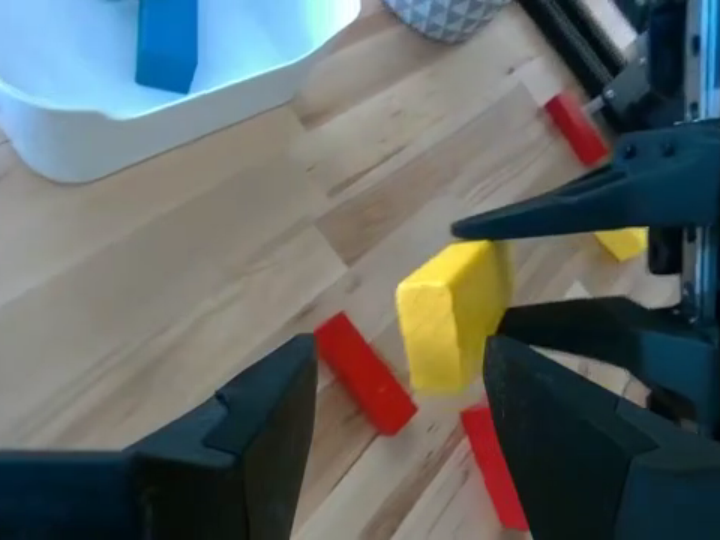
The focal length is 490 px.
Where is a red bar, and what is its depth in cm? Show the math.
Pixel: (347, 353)
Edge pixels: (324, 322), (402, 425)
Size in the image = √((402 − 324)² + (425 − 322)²) = 129 px
Actual size ≈ 7.6 cm
Distance from the camera = focal length × actual size ÷ size in the image = 490 × 7.6 ÷ 129 = 28.9 cm
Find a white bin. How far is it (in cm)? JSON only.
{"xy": [39, 53], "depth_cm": 26.5}
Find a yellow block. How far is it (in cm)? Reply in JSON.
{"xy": [467, 272], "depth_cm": 13.9}
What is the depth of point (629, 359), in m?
0.162
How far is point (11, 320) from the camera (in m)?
0.225
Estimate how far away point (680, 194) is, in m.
0.140
